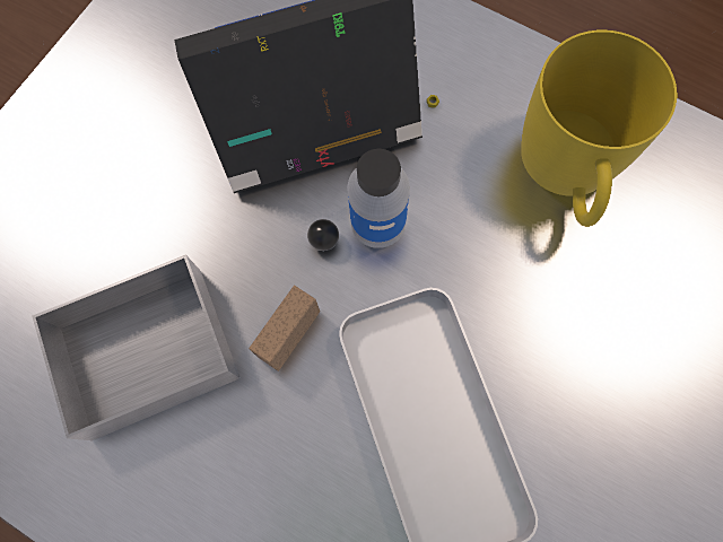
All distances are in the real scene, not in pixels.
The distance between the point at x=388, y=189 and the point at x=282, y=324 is 0.12 m.
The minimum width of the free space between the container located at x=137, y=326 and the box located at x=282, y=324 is 0.02 m.
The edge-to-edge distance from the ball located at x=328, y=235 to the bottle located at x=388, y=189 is 0.01 m.
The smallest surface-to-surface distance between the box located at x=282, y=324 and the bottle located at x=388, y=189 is 0.07 m.
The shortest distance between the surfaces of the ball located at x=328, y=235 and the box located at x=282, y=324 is 0.04 m.
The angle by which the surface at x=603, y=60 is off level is 88°.
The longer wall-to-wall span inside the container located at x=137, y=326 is 0.11 m.
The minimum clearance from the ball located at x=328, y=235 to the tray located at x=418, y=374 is 0.06 m.
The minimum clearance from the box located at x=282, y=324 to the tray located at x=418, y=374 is 0.02 m.
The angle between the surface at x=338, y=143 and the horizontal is 70°.
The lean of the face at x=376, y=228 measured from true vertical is 0°.
